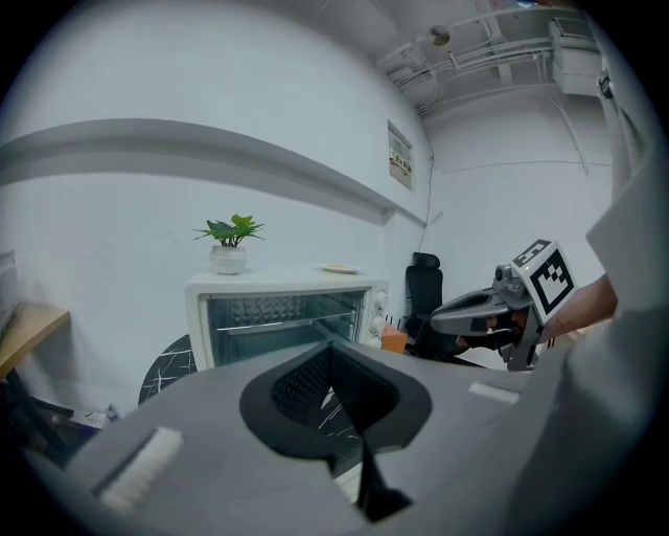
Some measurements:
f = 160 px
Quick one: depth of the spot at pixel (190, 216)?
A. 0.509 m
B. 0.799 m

A.

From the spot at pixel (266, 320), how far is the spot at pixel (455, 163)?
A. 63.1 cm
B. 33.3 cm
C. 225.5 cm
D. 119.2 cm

C.

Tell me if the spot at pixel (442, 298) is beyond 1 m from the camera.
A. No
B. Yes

B.

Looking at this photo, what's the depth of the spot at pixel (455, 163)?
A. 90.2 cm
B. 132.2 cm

B.

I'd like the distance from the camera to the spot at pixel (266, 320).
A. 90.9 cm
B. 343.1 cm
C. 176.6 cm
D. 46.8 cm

D.

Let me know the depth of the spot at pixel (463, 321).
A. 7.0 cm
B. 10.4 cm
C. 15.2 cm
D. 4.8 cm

C.

